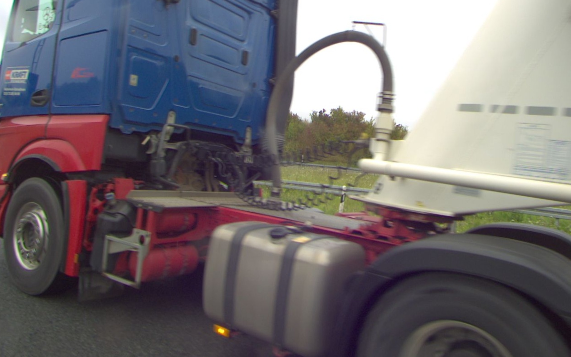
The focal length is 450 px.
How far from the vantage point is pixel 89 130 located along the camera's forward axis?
3.83m

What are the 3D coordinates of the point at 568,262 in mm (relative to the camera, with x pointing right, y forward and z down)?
(2148, 3286, 612)

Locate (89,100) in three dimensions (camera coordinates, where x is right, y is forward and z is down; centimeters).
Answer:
(-162, 385, -63)

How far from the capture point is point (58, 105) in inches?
158

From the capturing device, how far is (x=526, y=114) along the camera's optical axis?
2.55 meters

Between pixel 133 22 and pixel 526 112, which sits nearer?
pixel 526 112

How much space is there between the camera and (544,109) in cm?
249

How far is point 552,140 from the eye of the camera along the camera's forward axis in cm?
258

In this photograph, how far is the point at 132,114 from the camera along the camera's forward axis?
355 centimetres

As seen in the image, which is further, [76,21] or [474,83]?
[76,21]

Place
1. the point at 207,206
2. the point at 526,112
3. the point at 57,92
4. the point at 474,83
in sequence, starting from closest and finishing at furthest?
the point at 526,112 → the point at 474,83 → the point at 207,206 → the point at 57,92

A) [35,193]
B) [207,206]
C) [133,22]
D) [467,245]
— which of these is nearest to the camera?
[467,245]

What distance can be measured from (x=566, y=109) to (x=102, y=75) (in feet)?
11.1

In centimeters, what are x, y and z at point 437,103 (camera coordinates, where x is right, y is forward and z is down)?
(112, 321, -53)

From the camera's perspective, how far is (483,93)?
9.79 feet

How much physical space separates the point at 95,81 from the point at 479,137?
9.98 ft

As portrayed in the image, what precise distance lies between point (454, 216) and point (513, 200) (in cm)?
38

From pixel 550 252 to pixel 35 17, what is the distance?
5.06m

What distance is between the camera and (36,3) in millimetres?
4466

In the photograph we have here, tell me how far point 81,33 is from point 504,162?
355 centimetres

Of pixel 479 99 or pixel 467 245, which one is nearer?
pixel 479 99

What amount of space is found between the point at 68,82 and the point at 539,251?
4143 millimetres

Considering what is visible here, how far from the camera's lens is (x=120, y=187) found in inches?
146
